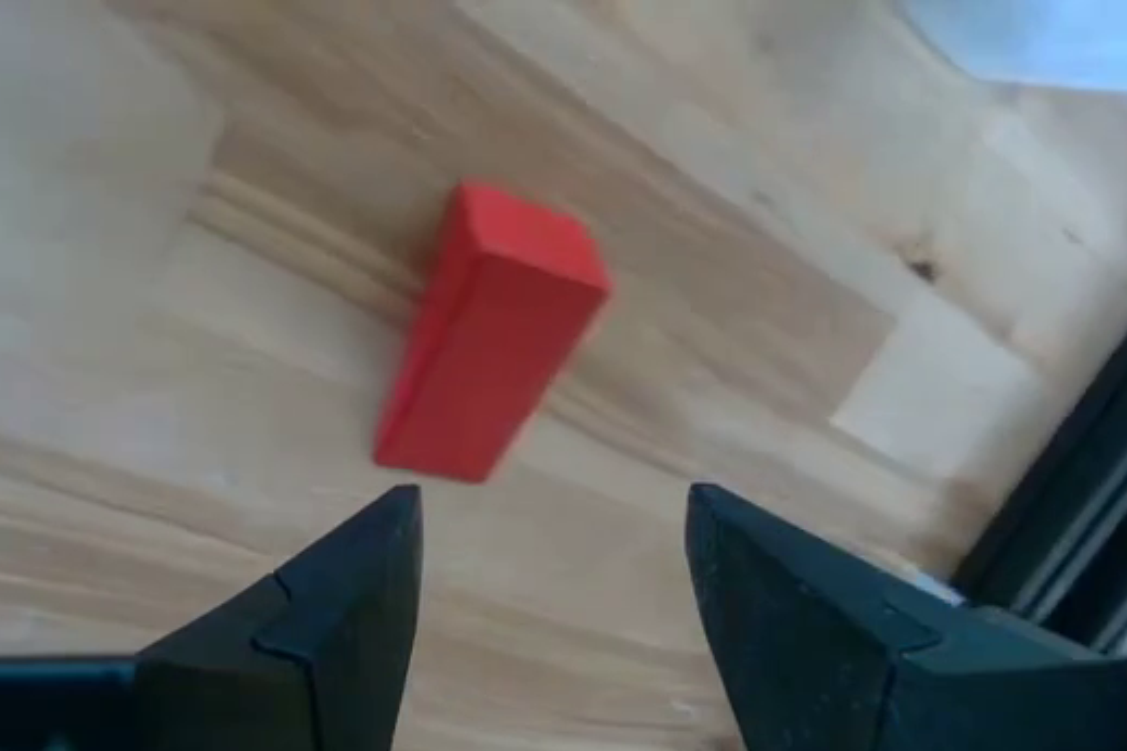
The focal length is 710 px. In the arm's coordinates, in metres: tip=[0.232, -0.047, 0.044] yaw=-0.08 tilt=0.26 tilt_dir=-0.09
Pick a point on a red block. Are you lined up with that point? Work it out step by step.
Red block: at (485, 326)
Where the gripper would land: (486, 401)
Gap right in the image ~ -0.002 m
Gap up in the image ~ 0.019 m
Image right, in the arm's axes = (cos(yaw), sin(yaw)) = (cos(-0.08), sin(-0.08)) = (0.997, -0.080)
Image up, in the arm's axes = (-sin(yaw), cos(yaw)) = (0.080, 0.997)
Move = gap right * image right + gap up * image up = -0.002 * (0.997, -0.080) + 0.019 * (0.080, 0.997) = (0.000, 0.019) m
New position = tip + move = (0.232, -0.047) + (0.000, 0.019) = (0.232, -0.028) m
Distance to move = sqrt(0.000**2 + 0.019**2) = 0.019 m
Lined up (within 0.02 m)? 0.019 < 0.02, so yes
